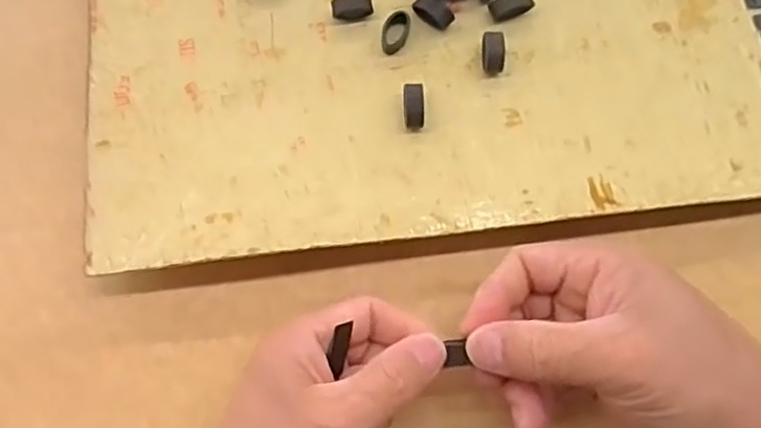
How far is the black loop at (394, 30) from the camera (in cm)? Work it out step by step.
Edges: (398, 10), (392, 55)
Real size: about 2.4 cm
Apparent size = sqrt((398 - 392)^2 + (55 - 10)^2) = 45 px
Focal length: about 680 px
Depth = focal length * real size / apparent size = 680 * 2.4 / 45 = 36.3 cm
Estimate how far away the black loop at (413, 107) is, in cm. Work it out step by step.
Edges: (413, 83), (413, 131)
Real size: about 2.4 cm
Apparent size = 131 - 83 = 48 px
Depth = focal length * real size / apparent size = 680 * 2.4 / 48 = 34.0 cm
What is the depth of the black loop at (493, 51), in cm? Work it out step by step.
Edges: (493, 31), (493, 76)
Real size: about 2.3 cm
Apparent size = 76 - 31 = 45 px
Depth = focal length * real size / apparent size = 680 * 2.3 / 45 = 34.8 cm
